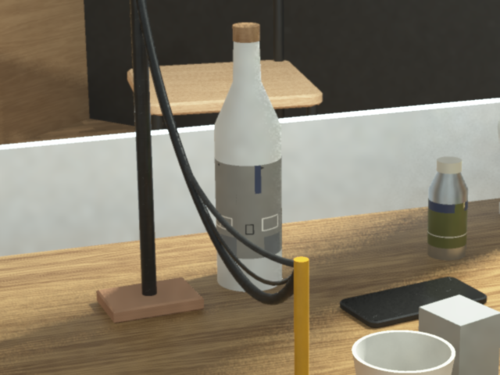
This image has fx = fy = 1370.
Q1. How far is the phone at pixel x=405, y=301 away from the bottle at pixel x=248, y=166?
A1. 0.23 m

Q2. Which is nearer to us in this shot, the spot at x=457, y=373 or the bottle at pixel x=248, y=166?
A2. the spot at x=457, y=373

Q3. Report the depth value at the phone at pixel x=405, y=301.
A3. 1.52 m

